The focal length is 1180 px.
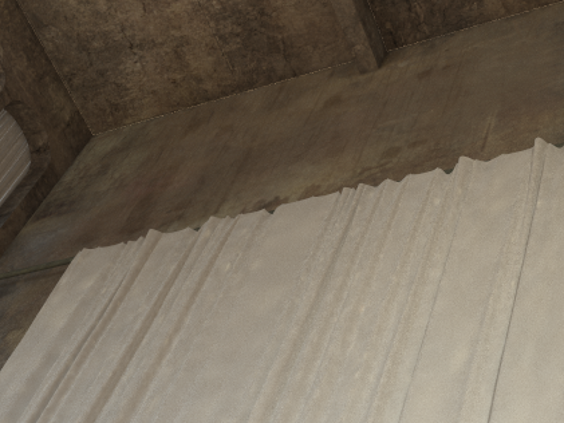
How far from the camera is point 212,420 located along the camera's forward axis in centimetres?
712

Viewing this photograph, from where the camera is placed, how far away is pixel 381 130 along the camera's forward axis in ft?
33.2

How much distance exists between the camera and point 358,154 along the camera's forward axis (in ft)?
32.5

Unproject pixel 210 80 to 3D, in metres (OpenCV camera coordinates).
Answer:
(-0.71, -1.28, 12.31)

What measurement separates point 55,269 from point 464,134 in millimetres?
3750

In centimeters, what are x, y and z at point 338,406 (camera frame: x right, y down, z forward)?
(32, 112, 672)

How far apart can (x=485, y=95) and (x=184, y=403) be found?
395cm

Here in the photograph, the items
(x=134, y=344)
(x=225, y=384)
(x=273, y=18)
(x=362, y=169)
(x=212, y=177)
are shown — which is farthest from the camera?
(x=273, y=18)

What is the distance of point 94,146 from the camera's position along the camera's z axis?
12.8m

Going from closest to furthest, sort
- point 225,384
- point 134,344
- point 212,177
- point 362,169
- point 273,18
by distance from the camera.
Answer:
point 225,384 < point 134,344 < point 362,169 < point 212,177 < point 273,18

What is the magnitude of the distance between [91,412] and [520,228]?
10.1ft

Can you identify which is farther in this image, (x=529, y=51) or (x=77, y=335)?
(x=529, y=51)

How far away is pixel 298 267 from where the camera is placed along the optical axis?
835 centimetres

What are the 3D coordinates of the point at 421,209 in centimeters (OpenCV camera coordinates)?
(97, -1, 828)

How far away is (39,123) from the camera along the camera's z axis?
12.3 meters

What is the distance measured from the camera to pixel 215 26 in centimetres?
1196

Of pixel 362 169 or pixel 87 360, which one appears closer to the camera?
pixel 87 360

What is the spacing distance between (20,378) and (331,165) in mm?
3112

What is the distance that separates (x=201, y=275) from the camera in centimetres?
878

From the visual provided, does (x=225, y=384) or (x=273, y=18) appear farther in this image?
(x=273, y=18)

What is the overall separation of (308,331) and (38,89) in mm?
5786

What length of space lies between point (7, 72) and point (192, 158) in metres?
2.12

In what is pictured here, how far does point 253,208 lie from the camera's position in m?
9.87
